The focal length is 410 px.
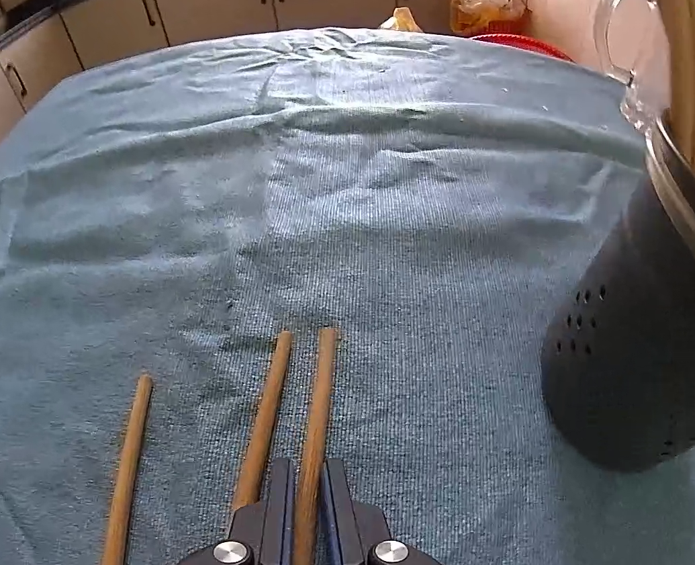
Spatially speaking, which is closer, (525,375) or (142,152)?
(525,375)

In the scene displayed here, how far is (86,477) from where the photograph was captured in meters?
0.113

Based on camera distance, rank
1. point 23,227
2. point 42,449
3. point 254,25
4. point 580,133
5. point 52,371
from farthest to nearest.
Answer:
point 254,25
point 580,133
point 23,227
point 52,371
point 42,449

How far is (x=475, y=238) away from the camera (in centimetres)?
18.1

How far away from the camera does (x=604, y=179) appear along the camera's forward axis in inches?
8.63

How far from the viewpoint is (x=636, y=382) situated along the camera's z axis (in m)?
0.091

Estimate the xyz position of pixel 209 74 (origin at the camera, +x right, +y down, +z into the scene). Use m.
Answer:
(-0.109, -0.183, 0.307)

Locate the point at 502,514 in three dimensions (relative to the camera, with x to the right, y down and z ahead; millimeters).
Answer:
(53, 71, 111)

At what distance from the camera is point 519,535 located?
106mm

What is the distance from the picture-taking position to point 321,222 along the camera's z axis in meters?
0.186

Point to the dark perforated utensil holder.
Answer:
[663, 363]

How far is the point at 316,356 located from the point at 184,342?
0.051 metres

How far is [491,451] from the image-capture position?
12.4cm

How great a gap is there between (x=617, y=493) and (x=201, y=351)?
16.6cm

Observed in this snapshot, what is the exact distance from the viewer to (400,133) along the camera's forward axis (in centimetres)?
23.3

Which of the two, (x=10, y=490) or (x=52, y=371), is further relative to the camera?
(x=52, y=371)

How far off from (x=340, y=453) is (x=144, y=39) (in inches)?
58.77

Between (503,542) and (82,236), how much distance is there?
23.6cm
